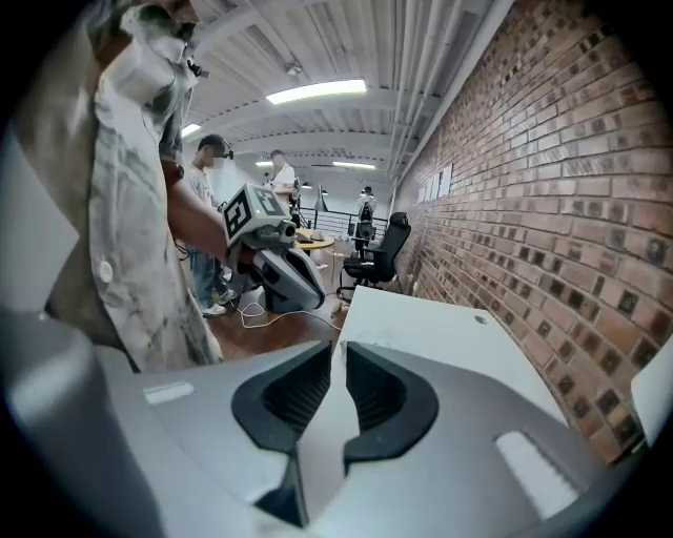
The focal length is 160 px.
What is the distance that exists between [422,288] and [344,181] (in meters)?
4.208

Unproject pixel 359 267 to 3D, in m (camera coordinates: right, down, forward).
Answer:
(0.206, 0.038, 1.741)

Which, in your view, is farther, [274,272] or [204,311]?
[204,311]

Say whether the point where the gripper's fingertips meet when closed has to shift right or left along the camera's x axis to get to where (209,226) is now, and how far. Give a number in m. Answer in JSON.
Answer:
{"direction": "left", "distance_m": 0.225}

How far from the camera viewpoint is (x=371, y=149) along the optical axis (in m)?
3.419

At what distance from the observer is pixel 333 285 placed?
222.9 centimetres

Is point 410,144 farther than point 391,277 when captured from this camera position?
Yes

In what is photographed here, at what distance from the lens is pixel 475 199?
0.726m

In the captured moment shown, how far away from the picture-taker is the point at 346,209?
482.5cm

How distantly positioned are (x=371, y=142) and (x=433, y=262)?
11.103ft

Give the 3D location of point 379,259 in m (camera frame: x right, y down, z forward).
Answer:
(0.404, -0.052, 1.626)

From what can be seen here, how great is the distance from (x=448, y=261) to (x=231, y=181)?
6.296m

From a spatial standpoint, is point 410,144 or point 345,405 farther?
point 410,144

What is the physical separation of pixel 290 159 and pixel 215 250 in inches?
223.73

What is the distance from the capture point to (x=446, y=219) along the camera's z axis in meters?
1.133

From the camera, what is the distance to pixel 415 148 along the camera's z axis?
9.062 feet

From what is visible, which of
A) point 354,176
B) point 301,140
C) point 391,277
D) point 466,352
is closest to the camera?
point 466,352

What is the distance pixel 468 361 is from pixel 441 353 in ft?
0.255

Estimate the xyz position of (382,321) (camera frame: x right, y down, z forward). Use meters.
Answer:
(0.121, 0.166, 0.436)

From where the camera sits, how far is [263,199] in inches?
8.00

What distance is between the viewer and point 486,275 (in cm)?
58.0

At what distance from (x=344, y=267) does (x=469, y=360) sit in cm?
153.0

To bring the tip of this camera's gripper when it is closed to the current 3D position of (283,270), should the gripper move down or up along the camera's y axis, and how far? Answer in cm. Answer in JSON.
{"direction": "up", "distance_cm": 4.5}

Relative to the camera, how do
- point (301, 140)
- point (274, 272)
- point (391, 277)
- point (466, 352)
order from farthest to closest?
point (301, 140), point (391, 277), point (466, 352), point (274, 272)

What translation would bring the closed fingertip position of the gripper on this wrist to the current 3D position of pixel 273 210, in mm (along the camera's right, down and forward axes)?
(-91, -131, 109)

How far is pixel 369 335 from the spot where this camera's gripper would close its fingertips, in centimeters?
30.5

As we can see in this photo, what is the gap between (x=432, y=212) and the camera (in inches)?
58.66
